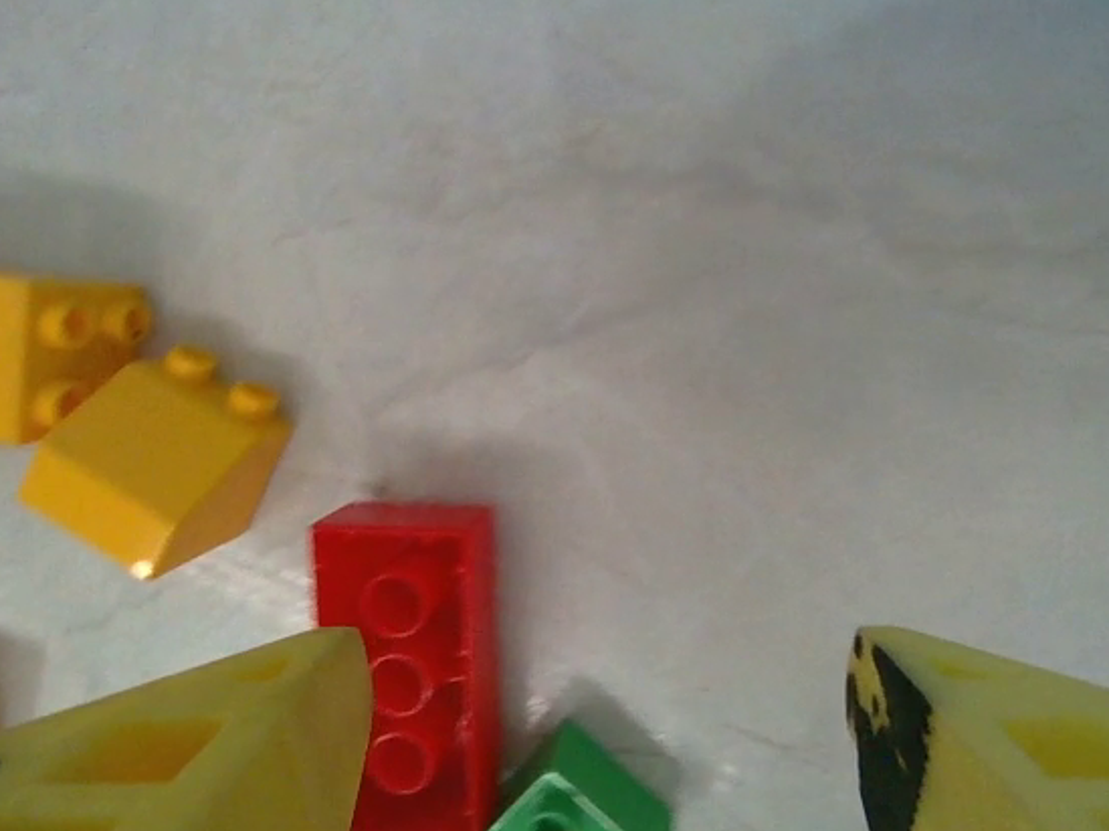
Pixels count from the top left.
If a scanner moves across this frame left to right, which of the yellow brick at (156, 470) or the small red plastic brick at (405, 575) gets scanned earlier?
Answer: The yellow brick.
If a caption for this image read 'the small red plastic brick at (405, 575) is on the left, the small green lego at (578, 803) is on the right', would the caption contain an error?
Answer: No.
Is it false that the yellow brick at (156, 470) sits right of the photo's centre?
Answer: Yes.
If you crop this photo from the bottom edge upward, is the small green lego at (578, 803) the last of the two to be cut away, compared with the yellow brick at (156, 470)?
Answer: No.
